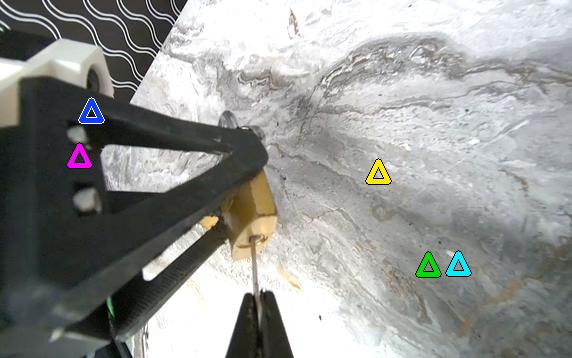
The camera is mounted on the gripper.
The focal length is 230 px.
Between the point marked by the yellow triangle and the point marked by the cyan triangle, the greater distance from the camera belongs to the point marked by the yellow triangle.
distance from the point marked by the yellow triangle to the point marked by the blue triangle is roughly 0.193 metres
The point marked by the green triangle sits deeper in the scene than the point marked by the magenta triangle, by 0.116 metres.
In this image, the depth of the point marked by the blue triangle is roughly 0.065 metres.
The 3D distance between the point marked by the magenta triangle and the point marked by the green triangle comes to 0.199 metres.
